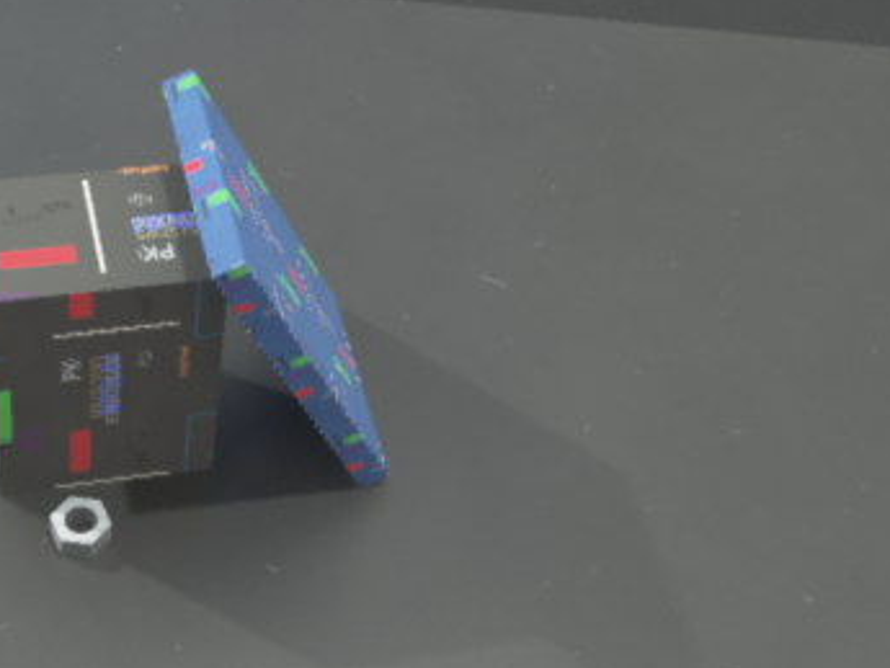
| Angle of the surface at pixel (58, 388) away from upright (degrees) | 0 |
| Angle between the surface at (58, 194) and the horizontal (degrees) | 0 |
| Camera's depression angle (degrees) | 49 |
